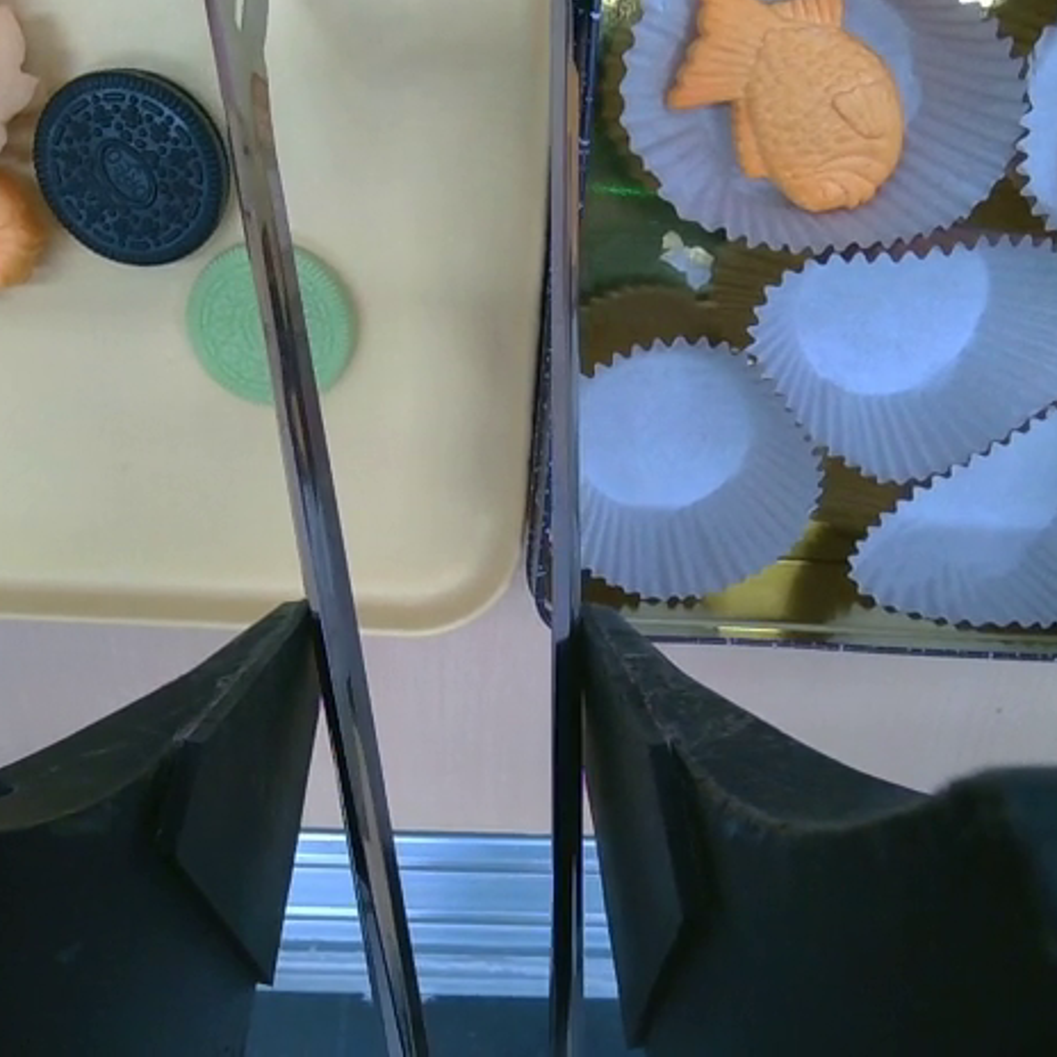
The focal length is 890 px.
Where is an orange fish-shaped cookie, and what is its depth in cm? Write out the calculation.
Location: (812, 94)
Edges: (683, 66), (904, 121)
Span in pixels = √((904 − 683)² + (121 − 66)²) = 228 px
Actual span ≈ 5.1 cm
Distance from the camera = focal length × actual span ÷ span in pixels = 890 × 5.1 ÷ 228 = 19.9 cm
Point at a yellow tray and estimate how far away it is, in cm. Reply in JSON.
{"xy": [74, 477], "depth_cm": 26.6}
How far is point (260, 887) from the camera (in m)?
0.108
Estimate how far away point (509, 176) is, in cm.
22.6
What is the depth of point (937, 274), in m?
0.224
